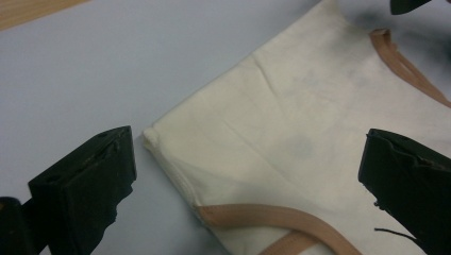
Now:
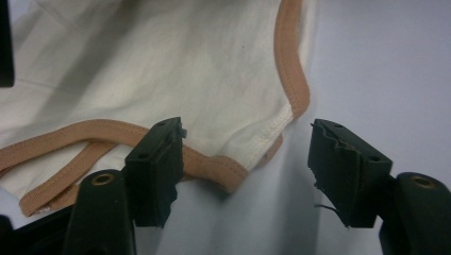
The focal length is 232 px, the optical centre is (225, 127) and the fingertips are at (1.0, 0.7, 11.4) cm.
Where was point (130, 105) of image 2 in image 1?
[336, 213]
